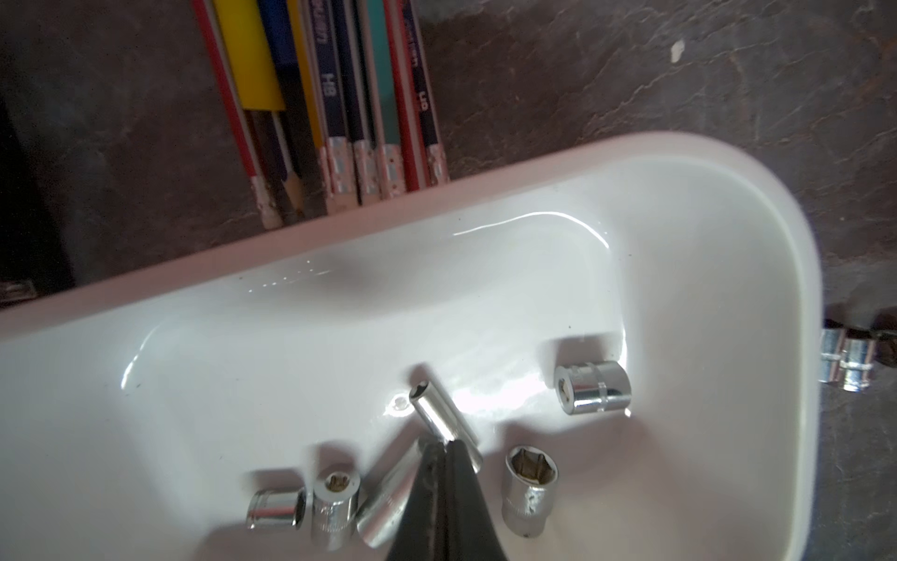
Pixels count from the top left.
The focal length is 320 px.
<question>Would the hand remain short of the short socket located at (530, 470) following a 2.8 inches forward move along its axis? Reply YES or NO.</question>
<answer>NO</answer>
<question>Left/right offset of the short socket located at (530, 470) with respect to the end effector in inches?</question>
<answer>Right 1.6 inches</answer>
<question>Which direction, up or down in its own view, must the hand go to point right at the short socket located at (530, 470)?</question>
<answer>Down</answer>
